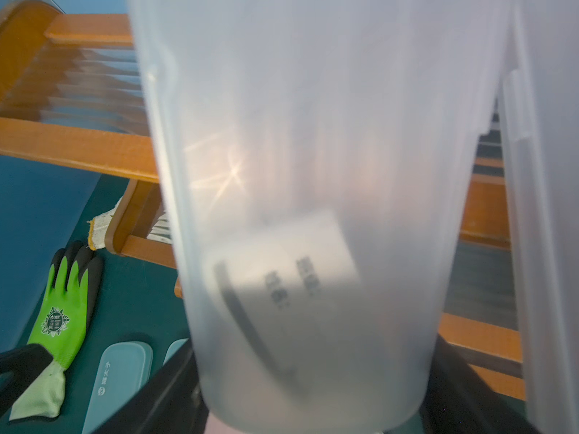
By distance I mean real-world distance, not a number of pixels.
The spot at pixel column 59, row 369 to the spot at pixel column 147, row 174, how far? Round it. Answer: 47 centimetres.
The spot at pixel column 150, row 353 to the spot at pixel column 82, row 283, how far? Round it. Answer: 17 centimetres.
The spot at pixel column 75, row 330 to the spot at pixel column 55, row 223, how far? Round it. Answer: 21 centimetres.
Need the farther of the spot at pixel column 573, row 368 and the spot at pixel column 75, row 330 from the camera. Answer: The spot at pixel column 75, row 330.
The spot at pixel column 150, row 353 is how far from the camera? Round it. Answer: 39 centimetres.
